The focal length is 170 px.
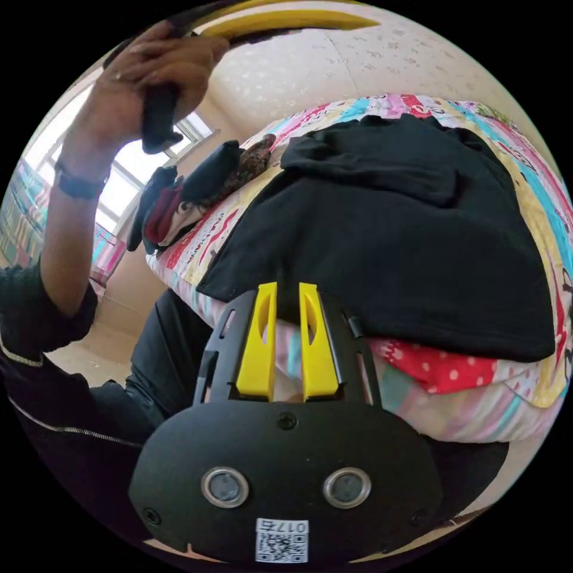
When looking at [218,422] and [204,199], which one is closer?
[218,422]

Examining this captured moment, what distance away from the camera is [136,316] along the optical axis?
1.268 metres

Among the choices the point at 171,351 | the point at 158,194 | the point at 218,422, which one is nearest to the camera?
the point at 218,422

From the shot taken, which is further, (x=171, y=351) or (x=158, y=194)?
(x=158, y=194)

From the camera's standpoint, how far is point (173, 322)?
460 millimetres

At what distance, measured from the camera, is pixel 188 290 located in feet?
1.358

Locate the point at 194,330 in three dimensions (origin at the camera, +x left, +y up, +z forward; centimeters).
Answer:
(27.7, -11.9, 45.4)

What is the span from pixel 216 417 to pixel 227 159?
0.716 m

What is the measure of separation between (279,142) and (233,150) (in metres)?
0.297

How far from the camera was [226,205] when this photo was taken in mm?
520

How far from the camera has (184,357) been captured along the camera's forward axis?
408mm

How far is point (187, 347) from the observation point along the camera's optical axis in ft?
1.400

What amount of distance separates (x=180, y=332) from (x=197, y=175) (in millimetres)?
578

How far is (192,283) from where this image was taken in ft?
1.273

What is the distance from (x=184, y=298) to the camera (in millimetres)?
452

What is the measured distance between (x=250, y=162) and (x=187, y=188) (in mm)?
275

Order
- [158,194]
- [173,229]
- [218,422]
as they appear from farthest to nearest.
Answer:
[173,229]
[158,194]
[218,422]

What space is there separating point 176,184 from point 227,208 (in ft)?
1.373

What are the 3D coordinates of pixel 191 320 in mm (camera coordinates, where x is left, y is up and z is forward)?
(296, -89, 467)

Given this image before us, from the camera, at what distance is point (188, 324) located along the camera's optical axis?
0.460 metres

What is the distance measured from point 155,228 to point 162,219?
53mm

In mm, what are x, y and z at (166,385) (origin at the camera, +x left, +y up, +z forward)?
(326, -255, 345)

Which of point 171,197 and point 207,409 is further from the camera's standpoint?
point 171,197
